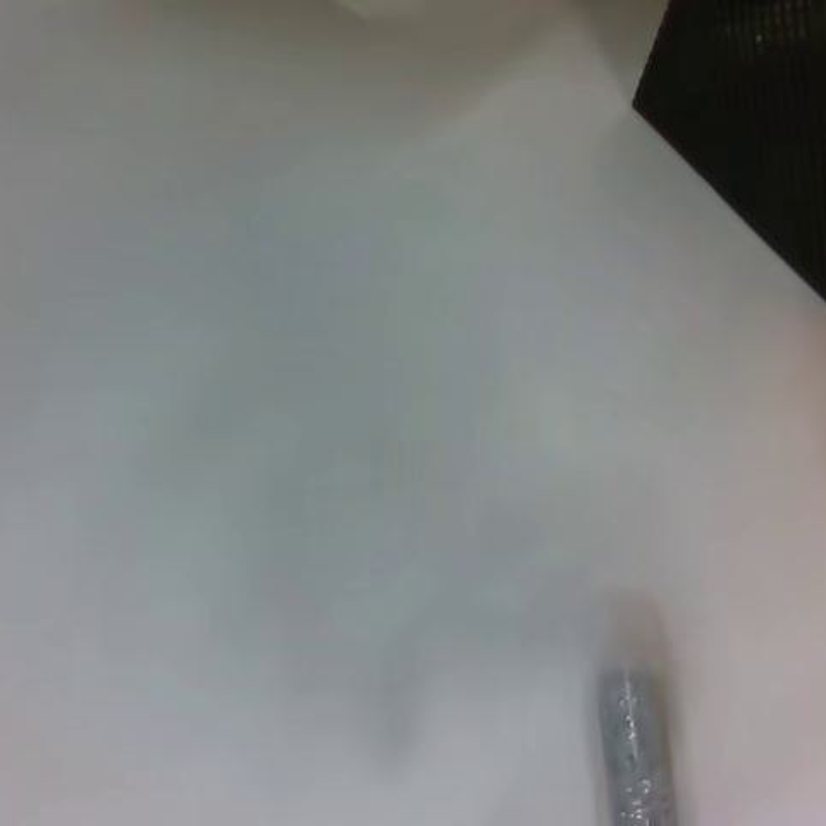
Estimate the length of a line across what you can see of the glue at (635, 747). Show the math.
Actual size ≈ 1.4 cm
Endpoints: (601, 751), (668, 744)
Apparent size = √((668 − 601)² + (751 − 744)²) = 67 px
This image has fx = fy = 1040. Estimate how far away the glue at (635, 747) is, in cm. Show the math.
Distance from the camera = focal length × actual size ÷ apparent size = 1040 × 1.4 ÷ 67 = 21.7 cm
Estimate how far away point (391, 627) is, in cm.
23.6
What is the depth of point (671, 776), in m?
0.225
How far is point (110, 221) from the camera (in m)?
0.261
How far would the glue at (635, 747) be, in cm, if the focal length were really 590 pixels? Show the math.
Distance from the camera = focal length × actual size ÷ apparent size = 590 × 1.4 ÷ 67 = 12.3 cm
